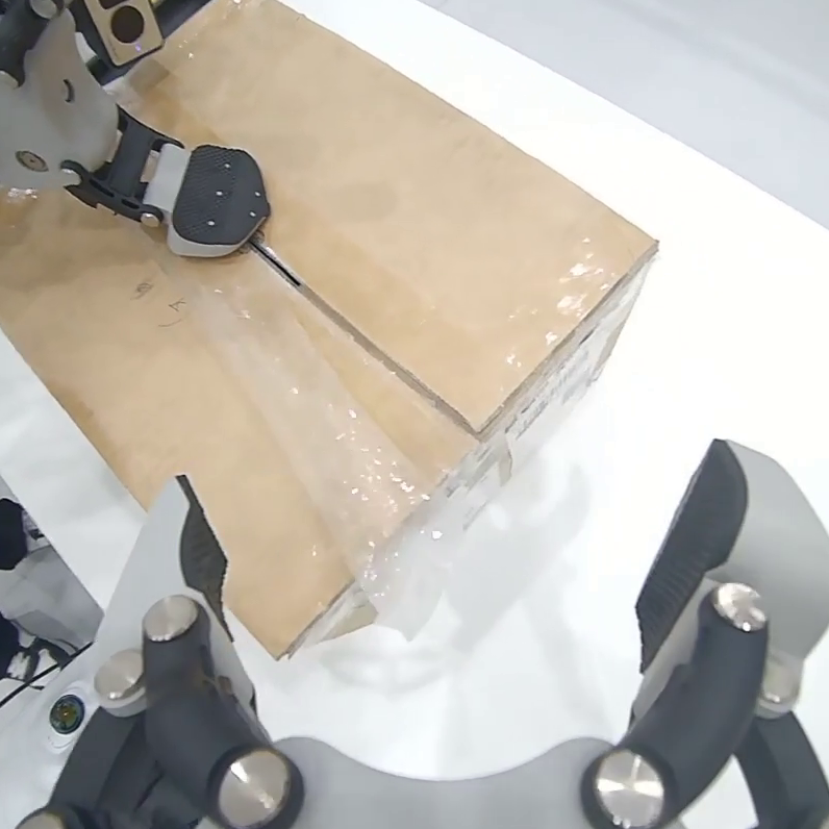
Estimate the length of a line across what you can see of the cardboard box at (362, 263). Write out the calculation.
Physical size ≈ 23.6 cm
Edges: (121, 480), (502, 139)
Apparent size = √((502 − 121)² + (480 − 139)²) = 511 px
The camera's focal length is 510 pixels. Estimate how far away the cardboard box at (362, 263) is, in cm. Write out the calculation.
Depth = focal length × physical size / apparent size = 510 × 23.6 / 511 = 23.6 cm
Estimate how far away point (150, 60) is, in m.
0.28
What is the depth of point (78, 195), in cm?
22.4
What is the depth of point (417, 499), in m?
0.20
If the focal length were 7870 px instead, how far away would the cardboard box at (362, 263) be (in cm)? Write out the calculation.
Depth = focal length × physical size / apparent size = 7870 × 23.6 / 511 = 363.5 cm
